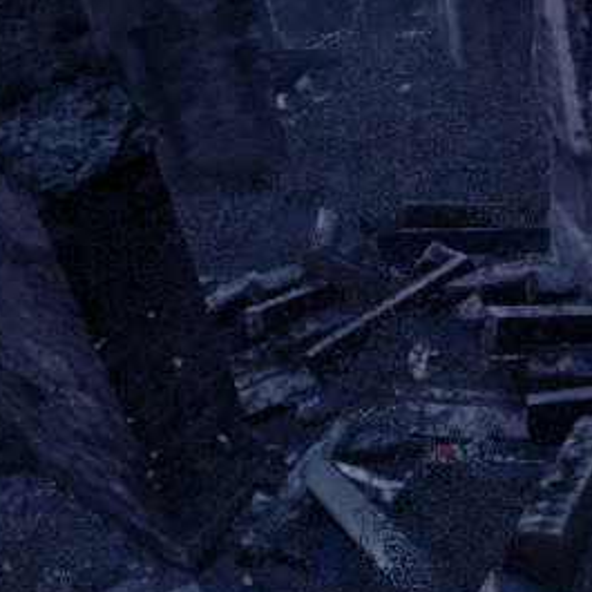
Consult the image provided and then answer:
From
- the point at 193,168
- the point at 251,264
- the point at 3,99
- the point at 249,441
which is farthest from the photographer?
the point at 193,168

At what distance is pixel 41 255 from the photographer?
2.75 meters

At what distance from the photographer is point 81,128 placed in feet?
8.88

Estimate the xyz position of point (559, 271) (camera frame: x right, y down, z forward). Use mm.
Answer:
(1453, -140, 4386)

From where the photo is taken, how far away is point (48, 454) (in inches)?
160

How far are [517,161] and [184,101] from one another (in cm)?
339

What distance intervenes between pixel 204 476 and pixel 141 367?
0.72 m

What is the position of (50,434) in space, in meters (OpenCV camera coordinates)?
(-1.39, 0.78, 3.83)

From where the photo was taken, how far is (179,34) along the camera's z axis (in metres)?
7.29

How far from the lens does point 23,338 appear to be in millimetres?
3320

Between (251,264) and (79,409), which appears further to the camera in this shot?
(251,264)

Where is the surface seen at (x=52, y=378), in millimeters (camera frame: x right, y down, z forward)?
(-1205, 405, 3352)

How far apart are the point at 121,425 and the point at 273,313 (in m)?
1.82

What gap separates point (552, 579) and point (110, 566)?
219 cm

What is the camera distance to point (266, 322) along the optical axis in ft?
15.5

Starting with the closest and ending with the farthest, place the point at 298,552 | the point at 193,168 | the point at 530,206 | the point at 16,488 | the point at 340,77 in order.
the point at 298,552, the point at 16,488, the point at 530,206, the point at 193,168, the point at 340,77

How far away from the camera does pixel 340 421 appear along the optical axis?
4142 mm

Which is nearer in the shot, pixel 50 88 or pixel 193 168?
pixel 50 88

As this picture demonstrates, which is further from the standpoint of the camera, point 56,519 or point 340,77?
point 340,77

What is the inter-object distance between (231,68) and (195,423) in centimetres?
510

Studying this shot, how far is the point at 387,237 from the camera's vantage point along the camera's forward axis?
5.13 m

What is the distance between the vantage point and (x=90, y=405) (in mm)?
3228

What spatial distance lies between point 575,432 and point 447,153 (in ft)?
14.2
